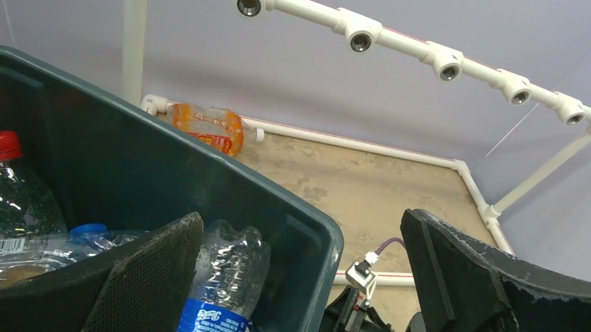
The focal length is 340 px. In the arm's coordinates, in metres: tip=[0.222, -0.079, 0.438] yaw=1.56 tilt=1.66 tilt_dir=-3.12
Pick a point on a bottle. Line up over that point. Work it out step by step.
Bottle: pixel (26, 215)
Going straight down, the gripper lands at: (241, 327)
Offset right in the picture ≈ -0.184 m
Offset up in the picture ≈ 0.079 m
Picture right, in the arm's axes = (cos(yaw), sin(yaw)) = (cos(1.56), sin(1.56)) = (0.011, 1.000)
Picture up, in the arm's axes = (-sin(yaw), cos(yaw)) = (-1.000, 0.011)
Move = offset right * picture right + offset up * picture up = -0.184 * (0.011, 1.000) + 0.079 * (-1.000, 0.011) = (-0.081, -0.183) m
Goal = tip + move = (0.222, -0.079) + (-0.081, -0.183) = (0.141, -0.262) m
Distance to move = sqrt((-0.081)^2 + (-0.183)^2) = 0.200 m
Lined up before moving (within 0.02 m)? 0.200 >= 0.02, so no
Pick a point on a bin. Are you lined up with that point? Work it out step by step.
Bin: pixel (130, 172)
Going straight down, the gripper lands at: (241, 327)
Offset right in the picture ≈ -0.118 m
Offset up in the picture ≈ 0.115 m
Picture right, in the arm's axes = (cos(yaw), sin(yaw)) = (cos(1.56), sin(1.56)) = (0.011, 1.000)
Picture up, in the arm's axes = (-sin(yaw), cos(yaw)) = (-1.000, 0.011)
Move = offset right * picture right + offset up * picture up = -0.118 * (0.011, 1.000) + 0.115 * (-1.000, 0.011) = (-0.116, -0.117) m
Goal = tip + move = (0.222, -0.079) + (-0.116, -0.117) = (0.106, -0.196) m
Distance to move = sqrt((-0.116)^2 + (-0.117)^2) = 0.165 m
Lined up (within 0.02 m)? 0.165 >= 0.02, so no
